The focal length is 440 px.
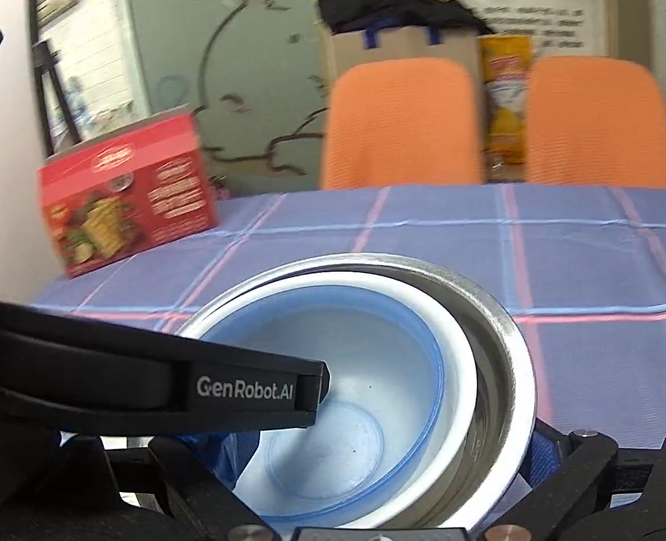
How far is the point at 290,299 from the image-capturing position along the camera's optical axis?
6.20 inches

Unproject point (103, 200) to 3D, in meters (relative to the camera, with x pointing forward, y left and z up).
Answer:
(0.489, 0.286, 0.090)

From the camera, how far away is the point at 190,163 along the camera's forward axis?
0.507 meters

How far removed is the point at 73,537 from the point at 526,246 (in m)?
0.399

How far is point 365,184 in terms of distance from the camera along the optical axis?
0.959 m

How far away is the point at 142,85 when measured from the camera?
159.0 cm

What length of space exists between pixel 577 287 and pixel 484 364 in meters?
0.241

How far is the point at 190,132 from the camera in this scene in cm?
50.8

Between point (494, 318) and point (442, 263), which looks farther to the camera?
point (442, 263)

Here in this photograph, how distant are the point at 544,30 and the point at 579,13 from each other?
0.425 feet

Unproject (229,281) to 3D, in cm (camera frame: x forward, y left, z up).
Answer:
(41.6, 10.0, -1.0)

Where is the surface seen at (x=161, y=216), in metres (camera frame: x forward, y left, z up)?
(0.521, 0.215, 0.069)

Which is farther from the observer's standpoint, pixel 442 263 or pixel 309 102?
pixel 309 102

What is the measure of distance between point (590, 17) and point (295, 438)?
142.3cm

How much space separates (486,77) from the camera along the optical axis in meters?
1.118

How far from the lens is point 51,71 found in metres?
0.570

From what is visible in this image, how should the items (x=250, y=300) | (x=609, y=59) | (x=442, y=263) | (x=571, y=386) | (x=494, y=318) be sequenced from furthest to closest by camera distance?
(x=609, y=59), (x=442, y=263), (x=571, y=386), (x=250, y=300), (x=494, y=318)

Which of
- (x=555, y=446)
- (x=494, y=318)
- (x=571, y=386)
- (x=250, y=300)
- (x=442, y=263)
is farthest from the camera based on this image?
(x=442, y=263)

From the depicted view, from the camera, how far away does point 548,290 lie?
0.316 m

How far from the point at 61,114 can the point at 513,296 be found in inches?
28.44

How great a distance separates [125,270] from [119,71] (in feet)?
5.046

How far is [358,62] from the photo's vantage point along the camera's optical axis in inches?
44.61

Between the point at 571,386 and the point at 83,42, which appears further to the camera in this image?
the point at 83,42
